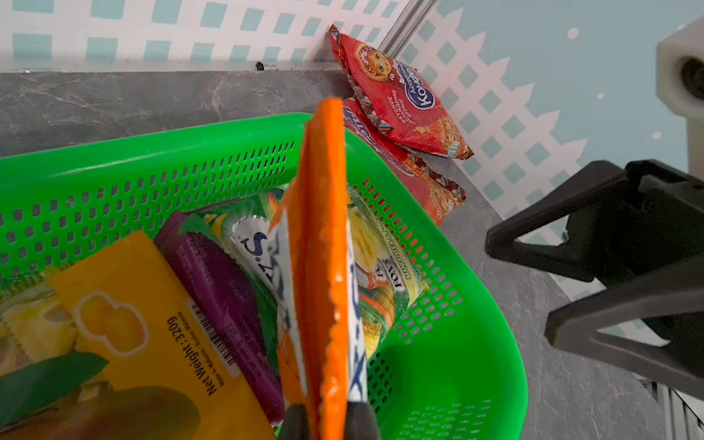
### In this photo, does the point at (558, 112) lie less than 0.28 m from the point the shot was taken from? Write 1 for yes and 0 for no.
0

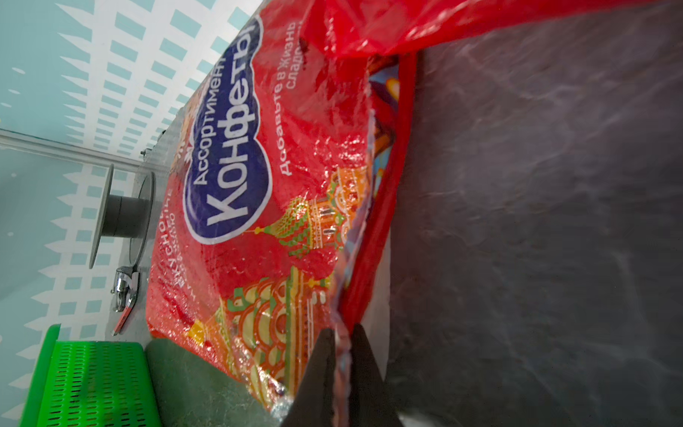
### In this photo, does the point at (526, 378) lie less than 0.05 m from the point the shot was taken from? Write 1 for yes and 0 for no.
0

